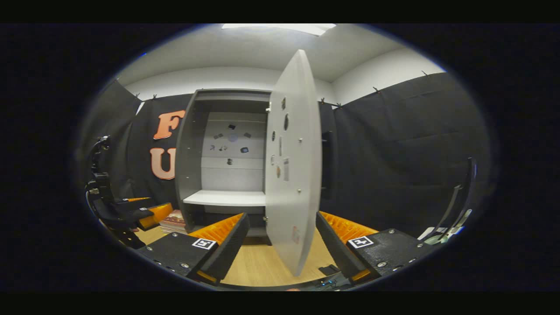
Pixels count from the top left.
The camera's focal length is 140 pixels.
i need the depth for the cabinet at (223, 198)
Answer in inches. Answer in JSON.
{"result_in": 10.9}
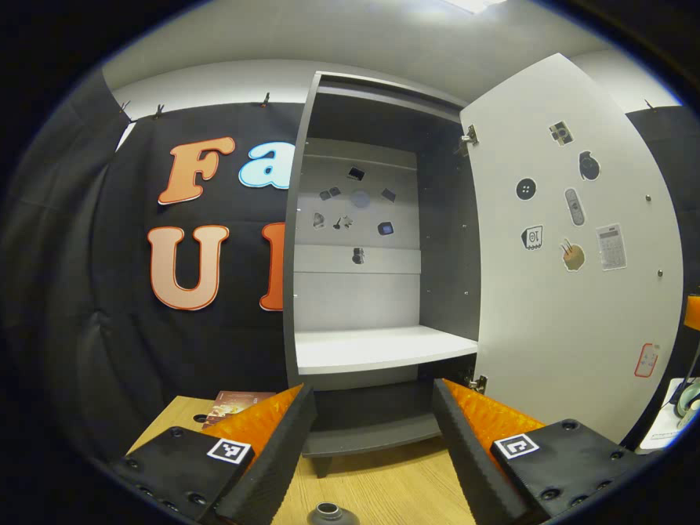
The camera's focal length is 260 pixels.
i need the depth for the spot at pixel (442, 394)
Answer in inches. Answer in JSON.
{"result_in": 4.5}
